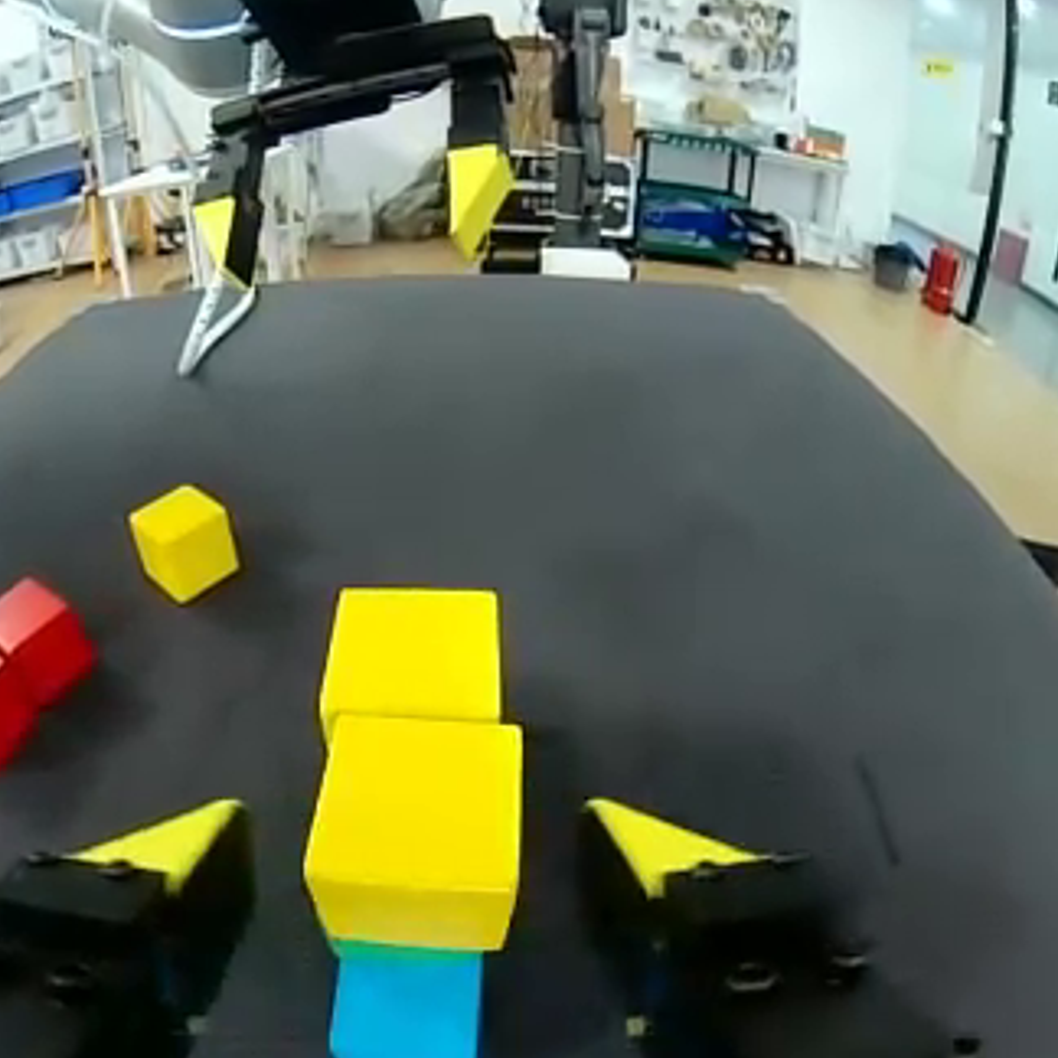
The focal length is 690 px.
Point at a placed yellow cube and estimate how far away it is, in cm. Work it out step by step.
Pixel: (413, 651)
Edges: (328, 664), (497, 664)
Apparent size = 497 - 328 = 169 px
Physical size ≈ 3.0 cm
Depth = focal length × physical size / apparent size = 690 × 3.0 / 169 = 12.2 cm
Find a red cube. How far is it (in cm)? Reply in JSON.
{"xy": [31, 622], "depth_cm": 21.1}
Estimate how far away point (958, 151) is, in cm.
286.7
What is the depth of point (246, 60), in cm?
35.2
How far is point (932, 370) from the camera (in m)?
2.46
